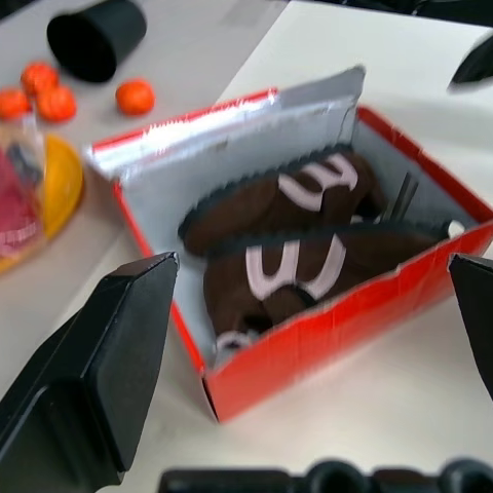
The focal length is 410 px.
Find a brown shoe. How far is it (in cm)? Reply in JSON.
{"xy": [330, 187], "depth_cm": 30.5}
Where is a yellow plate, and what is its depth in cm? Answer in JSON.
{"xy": [63, 179], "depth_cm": 37.1}
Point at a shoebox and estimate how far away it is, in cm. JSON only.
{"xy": [165, 164], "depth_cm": 28.9}
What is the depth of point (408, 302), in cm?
26.3
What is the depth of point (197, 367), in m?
0.197
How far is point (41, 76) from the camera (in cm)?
45.6
